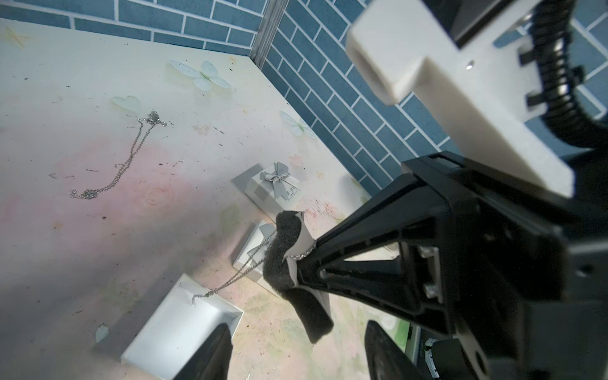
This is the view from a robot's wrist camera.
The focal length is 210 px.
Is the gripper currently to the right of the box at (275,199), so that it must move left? yes
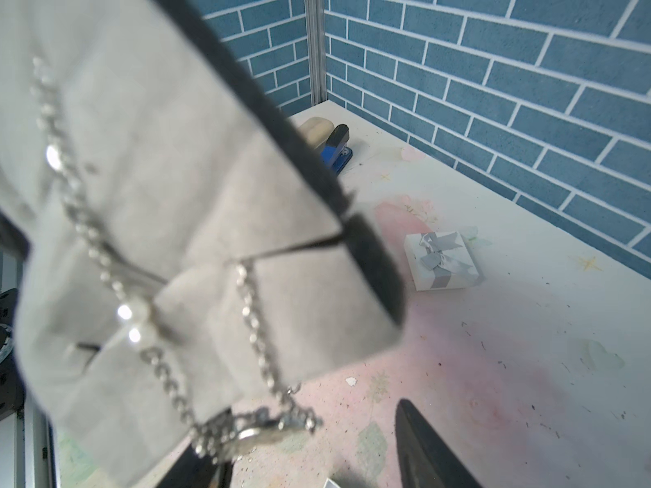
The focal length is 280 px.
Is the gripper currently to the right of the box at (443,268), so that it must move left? no
